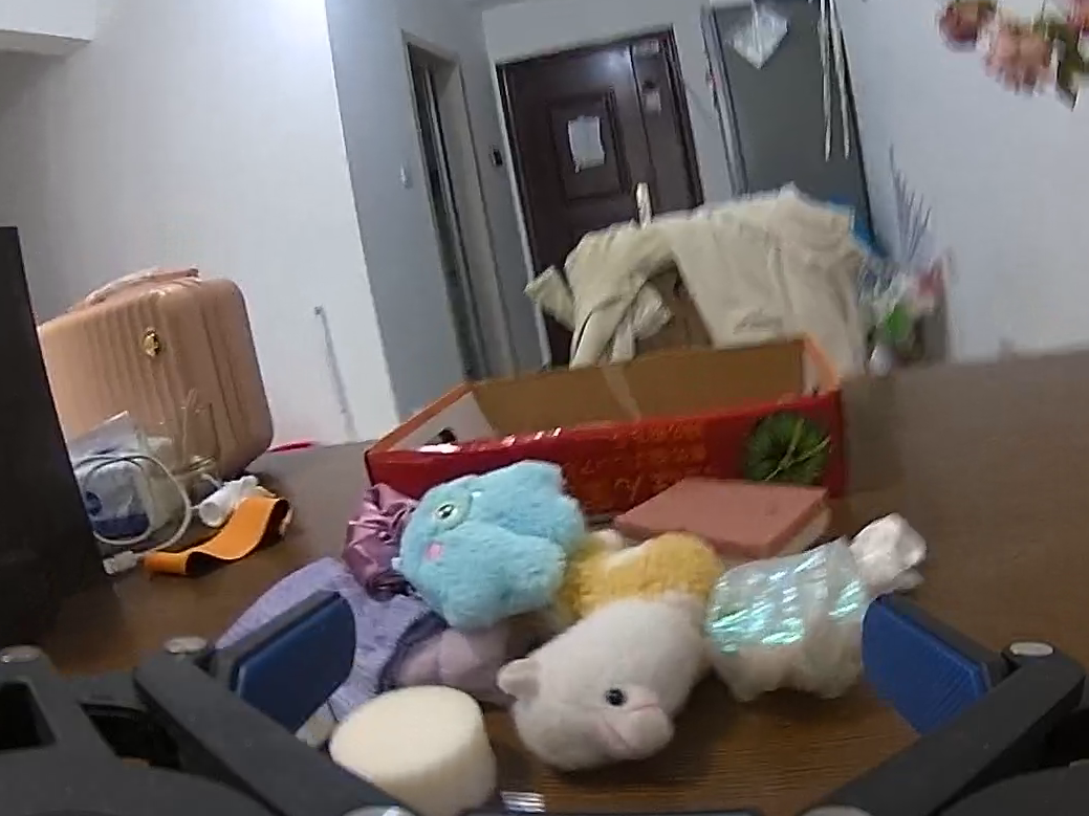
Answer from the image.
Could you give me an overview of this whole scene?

A brown table indoors holds a small pile of plush toys and soft items in front of an open red box, with a pink case off to the left. Black gripper arms with blue pads reach in from the lower corners. Behind the table are a pale garment draped over something, white walls and a dark door.

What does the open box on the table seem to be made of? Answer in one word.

Cardboard

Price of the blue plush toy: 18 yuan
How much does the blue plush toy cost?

18 yuan

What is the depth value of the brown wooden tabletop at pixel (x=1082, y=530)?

approx. 367 millimetres

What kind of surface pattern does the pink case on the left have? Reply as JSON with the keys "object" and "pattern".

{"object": "pink case", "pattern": "vertical ridges"}

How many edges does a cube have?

Twelve edges

